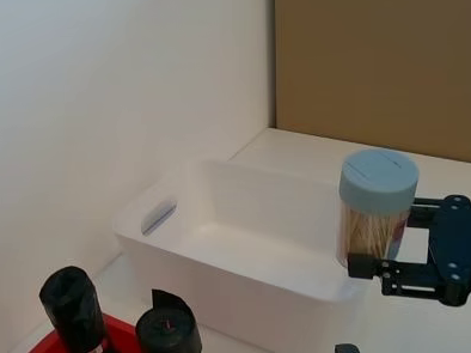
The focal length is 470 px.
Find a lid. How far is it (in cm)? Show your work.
Position in the image: (378, 177)
Edges: (340, 175), (415, 187)
Span in the image = sqrt((415 - 340)**2 + (187 - 175)**2) = 76 px
Actual span ~ 4.8 cm
Distance from the camera = focal length * actual span / span in the image = 470 * 4.8 / 76 = 29.7 cm
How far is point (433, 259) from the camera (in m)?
0.32
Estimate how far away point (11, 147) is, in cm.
49.5
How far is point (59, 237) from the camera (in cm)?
58.5
